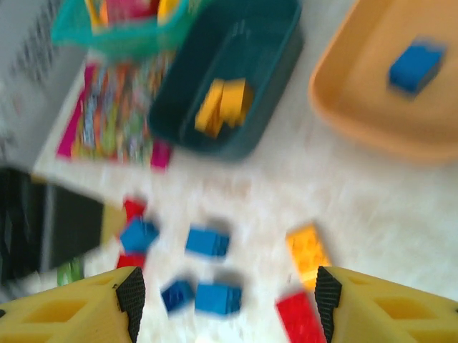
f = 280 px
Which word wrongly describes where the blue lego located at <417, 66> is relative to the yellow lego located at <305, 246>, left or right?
Left
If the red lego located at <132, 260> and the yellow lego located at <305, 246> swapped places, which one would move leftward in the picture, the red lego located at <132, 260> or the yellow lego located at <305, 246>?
The yellow lego
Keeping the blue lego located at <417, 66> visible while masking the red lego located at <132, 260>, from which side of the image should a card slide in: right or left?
Left
